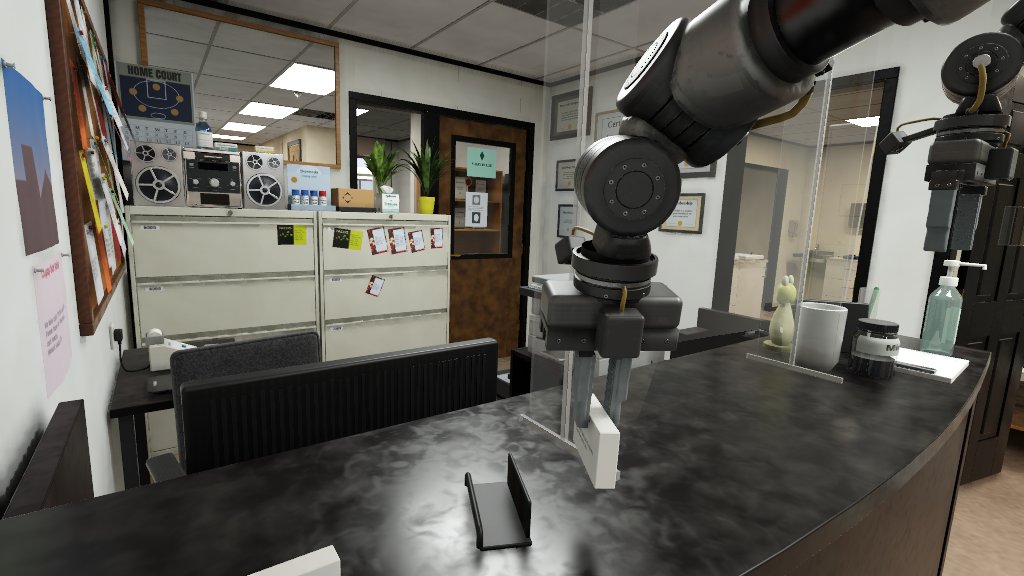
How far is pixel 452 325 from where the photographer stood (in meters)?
4.008

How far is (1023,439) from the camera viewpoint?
10.134ft

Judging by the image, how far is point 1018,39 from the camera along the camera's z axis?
1.809ft

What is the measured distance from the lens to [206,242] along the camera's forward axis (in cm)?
246.8

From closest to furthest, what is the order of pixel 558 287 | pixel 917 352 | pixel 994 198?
1. pixel 558 287
2. pixel 917 352
3. pixel 994 198

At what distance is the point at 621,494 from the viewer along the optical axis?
510 millimetres

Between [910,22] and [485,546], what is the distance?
0.454 meters

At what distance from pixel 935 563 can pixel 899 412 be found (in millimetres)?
814

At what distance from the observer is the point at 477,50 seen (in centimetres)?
341.9

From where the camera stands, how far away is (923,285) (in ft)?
7.288

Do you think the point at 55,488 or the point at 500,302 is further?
the point at 500,302

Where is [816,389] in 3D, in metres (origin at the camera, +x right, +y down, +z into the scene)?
(0.539, 0.180, 0.853)

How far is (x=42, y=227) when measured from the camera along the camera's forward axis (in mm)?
809

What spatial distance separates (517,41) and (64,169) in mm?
2751

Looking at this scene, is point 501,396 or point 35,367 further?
point 501,396

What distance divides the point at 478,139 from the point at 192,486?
12.045ft

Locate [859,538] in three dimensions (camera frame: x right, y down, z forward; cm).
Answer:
(58.4, 42.1, 81.0)

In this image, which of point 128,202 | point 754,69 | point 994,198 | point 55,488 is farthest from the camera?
point 128,202

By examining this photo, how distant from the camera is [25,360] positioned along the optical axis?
0.686 m

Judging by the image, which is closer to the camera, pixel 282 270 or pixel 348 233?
pixel 282 270

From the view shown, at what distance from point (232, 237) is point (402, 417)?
2.252 meters

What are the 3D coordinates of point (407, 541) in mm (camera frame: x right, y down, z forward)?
(-92, 224, 426)

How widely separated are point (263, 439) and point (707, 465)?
0.564 metres
